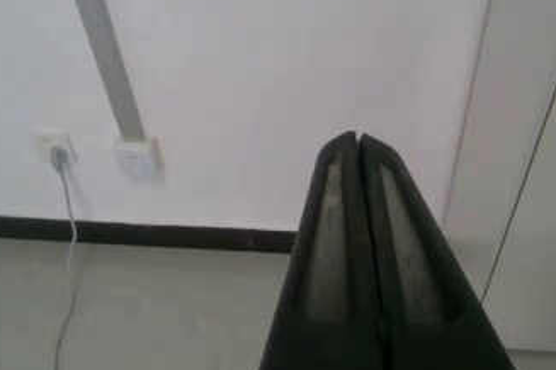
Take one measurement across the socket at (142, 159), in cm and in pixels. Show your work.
True span ~ 7.1 cm
Endpoints: (116, 159), (160, 159)
Apparent span = 160 - 116 = 44 px
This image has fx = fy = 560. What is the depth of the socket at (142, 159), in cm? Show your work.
Distance = focal length * true span / apparent span = 560 * 7.1 / 44 = 90.4 cm
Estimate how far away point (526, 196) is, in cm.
57.0
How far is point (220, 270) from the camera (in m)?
1.035
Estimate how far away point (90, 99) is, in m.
0.844
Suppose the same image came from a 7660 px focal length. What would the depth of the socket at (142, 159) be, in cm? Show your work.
Distance = focal length * true span / apparent span = 7660 * 7.1 / 44 = 1236.0 cm
